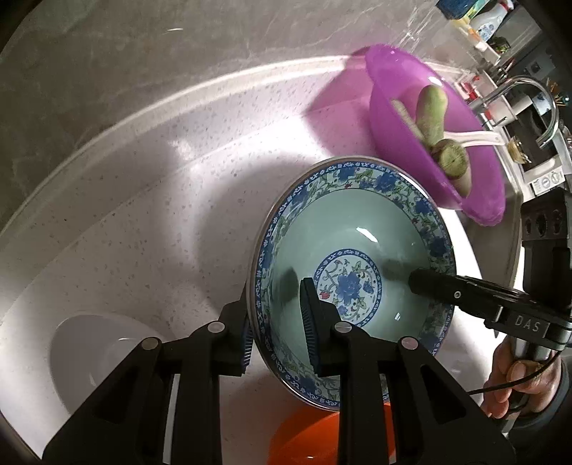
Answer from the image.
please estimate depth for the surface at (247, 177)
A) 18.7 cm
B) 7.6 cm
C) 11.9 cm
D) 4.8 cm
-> A) 18.7 cm
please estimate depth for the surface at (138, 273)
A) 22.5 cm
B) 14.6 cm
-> B) 14.6 cm
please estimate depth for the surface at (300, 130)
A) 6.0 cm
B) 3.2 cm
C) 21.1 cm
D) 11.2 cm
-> C) 21.1 cm
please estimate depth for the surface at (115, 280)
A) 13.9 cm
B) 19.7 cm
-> A) 13.9 cm
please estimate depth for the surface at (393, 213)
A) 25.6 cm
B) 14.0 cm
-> B) 14.0 cm
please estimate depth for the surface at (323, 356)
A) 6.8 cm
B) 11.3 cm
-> A) 6.8 cm
